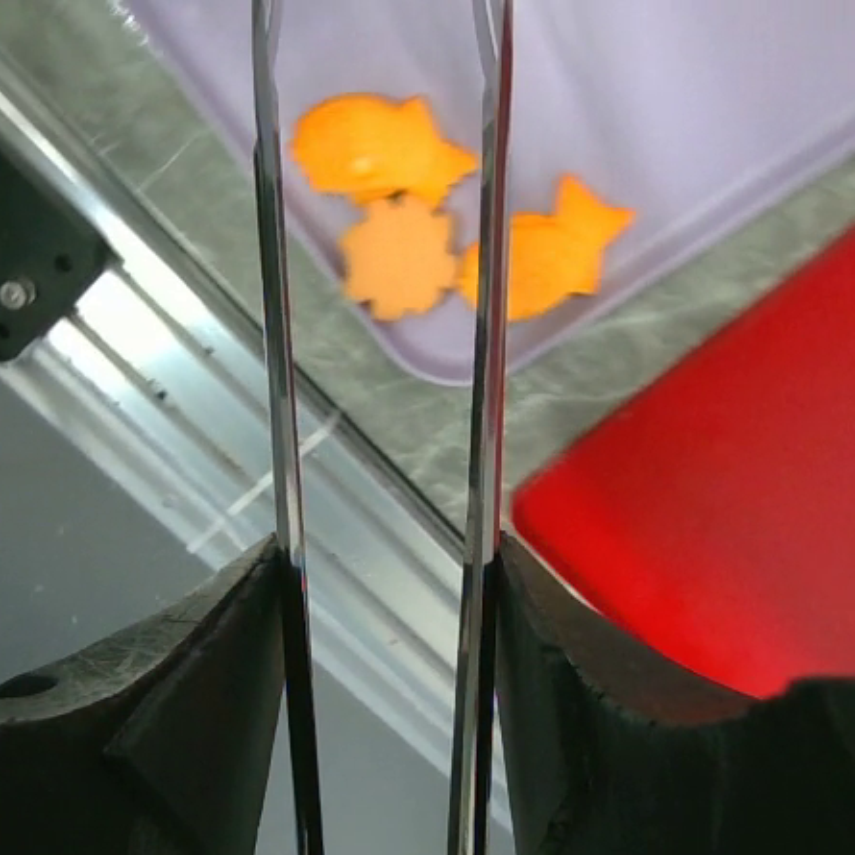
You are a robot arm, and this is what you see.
Is the Euclidean distance from the gripper fingertips to the orange flower cookie at (398, 260) at most 30 cm?
=> yes
Please indicate whether the orange fish at (366, 145) is to the left or right of the robot's gripper in the image.
=> left
